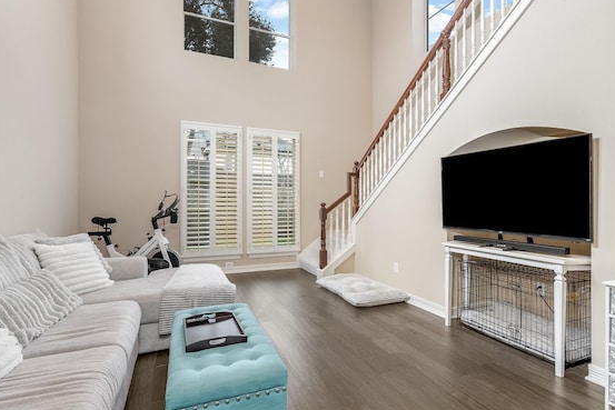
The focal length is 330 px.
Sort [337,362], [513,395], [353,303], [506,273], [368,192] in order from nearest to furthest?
[513,395] → [337,362] → [506,273] → [353,303] → [368,192]

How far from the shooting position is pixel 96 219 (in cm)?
450

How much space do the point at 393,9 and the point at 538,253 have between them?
5.38 m

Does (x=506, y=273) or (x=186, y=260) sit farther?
(x=186, y=260)

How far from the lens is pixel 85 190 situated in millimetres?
4814

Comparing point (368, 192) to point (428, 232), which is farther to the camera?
point (368, 192)

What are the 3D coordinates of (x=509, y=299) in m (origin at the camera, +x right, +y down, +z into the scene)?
(2.08, 0.97, 3.37)

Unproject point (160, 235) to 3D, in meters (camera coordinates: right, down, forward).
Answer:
(-2.09, 0.43, 4.66)

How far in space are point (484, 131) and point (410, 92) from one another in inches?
51.4

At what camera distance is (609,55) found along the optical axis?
2159mm

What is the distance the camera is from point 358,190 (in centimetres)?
519

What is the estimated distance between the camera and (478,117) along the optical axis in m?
3.11

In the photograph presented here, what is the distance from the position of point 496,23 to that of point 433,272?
2.54 metres

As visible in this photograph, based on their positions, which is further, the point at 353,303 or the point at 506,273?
the point at 353,303

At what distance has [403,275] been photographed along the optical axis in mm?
4072

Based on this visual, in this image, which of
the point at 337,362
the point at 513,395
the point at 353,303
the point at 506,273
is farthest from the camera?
the point at 353,303

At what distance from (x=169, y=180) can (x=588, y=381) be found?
536 centimetres

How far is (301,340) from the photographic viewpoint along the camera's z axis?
2.88 metres

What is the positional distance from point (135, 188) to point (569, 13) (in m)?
5.43

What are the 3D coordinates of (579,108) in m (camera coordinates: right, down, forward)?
(1.94, -0.69, 2.33)

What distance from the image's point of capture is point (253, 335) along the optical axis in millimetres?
1930

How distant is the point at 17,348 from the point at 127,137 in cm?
411

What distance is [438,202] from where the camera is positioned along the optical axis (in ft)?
11.8
